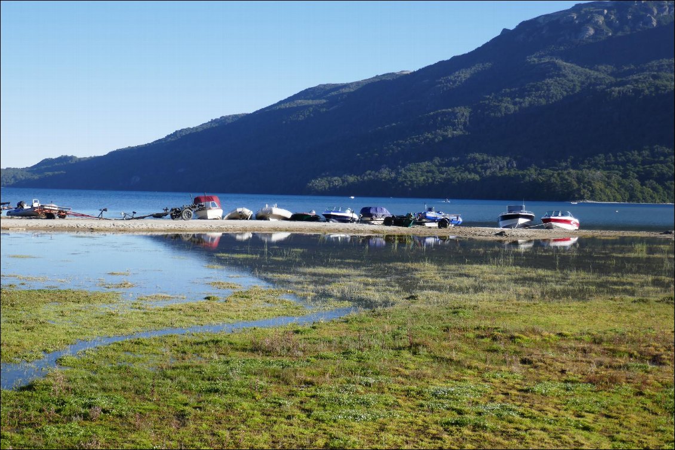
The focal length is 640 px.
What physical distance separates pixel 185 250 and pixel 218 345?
2813cm

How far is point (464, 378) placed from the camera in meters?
15.3

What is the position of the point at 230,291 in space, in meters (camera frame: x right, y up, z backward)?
(-4.60, -2.89, -27.59)

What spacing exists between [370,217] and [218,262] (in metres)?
42.3

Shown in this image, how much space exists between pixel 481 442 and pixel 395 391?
9.36 ft

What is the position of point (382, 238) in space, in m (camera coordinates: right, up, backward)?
(4.29, -1.31, -60.84)

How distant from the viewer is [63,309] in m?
22.0

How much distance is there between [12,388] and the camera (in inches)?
543

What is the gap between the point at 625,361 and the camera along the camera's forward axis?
17266 millimetres

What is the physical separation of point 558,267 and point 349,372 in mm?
28420

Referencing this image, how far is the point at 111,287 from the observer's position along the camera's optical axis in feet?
90.6

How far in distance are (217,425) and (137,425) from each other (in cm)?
146

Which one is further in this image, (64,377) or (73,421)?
(64,377)

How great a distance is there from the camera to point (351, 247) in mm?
50375

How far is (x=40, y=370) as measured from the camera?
1508cm

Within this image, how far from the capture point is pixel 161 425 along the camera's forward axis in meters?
11.8

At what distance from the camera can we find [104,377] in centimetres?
1445

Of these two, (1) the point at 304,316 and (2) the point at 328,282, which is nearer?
(1) the point at 304,316

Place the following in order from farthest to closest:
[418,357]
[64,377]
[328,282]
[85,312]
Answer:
[328,282] → [85,312] → [418,357] → [64,377]

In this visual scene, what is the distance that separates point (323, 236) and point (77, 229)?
22046 mm

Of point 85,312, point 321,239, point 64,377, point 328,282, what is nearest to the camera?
point 64,377

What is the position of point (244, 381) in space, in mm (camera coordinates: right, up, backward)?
(-2103, -3521, -14383)

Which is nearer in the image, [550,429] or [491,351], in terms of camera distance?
[550,429]
